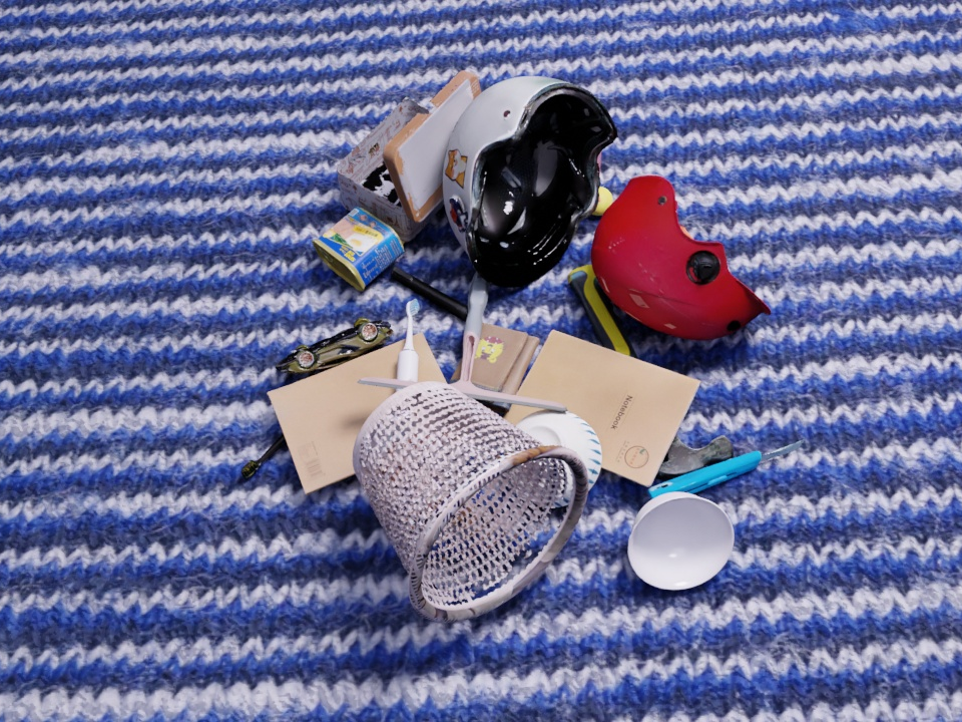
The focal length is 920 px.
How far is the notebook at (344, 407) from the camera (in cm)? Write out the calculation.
Edges: (286, 442), (446, 379)
Actual size across the view ≈ 21.3 cm
Size in pixels = √((446 − 286)² + (442 − 379)²) = 172 px
Distance = focal length × actual size / size in pixels = 920 × 21.3 / 172 = 113.9 cm
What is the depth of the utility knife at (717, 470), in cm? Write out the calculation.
Edges: (650, 496), (802, 444)
Actual size across the view ≈ 19.1 cm
Size in pixels = √((802 − 650)² + (496 − 444)²) = 161 px
Distance = focal length × actual size / size in pixels = 920 × 19.1 / 161 = 109.1 cm
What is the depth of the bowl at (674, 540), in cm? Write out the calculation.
Edges: (628, 540), (734, 540)
Actual size across the view ≈ 11.9 cm
Size in pixels = 734 − 628 = 106 px
Distance = focal length × actual size / size in pixels = 920 × 11.9 / 106 = 103.3 cm
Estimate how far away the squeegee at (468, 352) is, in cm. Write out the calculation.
Edges: (359, 381), (567, 410)
Actual size across the view ≈ 26.6 cm
Size in pixels = √((567 − 359)² + (410 − 381)²) = 210 px
Distance = focal length × actual size / size in pixels = 920 × 26.6 / 210 = 116.5 cm
